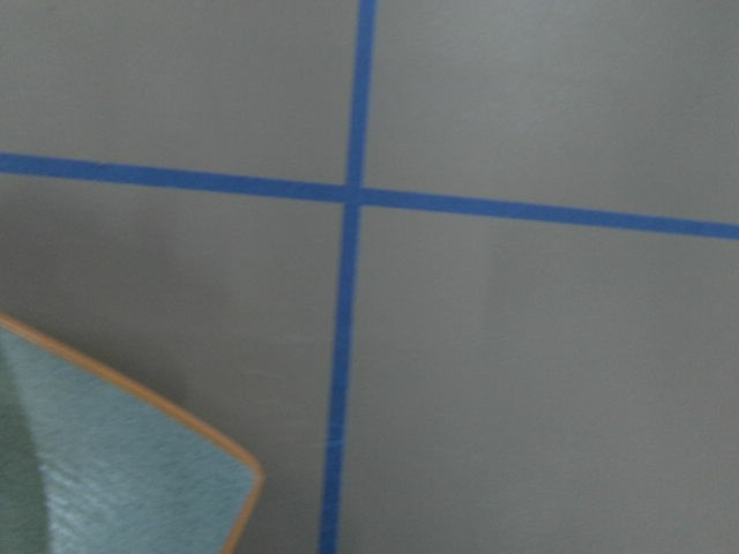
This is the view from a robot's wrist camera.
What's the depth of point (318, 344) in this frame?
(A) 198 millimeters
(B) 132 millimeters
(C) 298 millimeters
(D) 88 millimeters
(C) 298 millimeters
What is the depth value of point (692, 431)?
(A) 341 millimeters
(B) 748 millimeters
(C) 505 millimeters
(A) 341 millimeters
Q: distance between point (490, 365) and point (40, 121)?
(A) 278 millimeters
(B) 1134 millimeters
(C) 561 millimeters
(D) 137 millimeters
(A) 278 millimeters
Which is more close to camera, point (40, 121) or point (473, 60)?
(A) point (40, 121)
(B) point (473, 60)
(A) point (40, 121)
